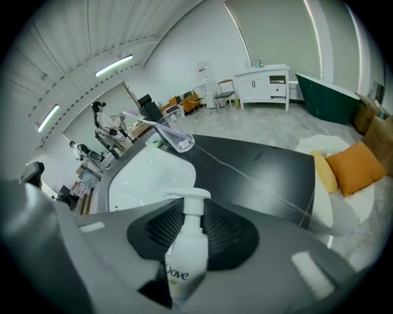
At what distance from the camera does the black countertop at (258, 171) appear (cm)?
14.2 cm

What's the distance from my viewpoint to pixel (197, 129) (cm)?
196.9 cm

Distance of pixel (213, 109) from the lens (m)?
2.417 m

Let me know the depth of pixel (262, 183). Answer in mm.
127 mm

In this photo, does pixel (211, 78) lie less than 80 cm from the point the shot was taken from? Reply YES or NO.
NO

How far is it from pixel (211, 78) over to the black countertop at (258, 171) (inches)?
107.9 in

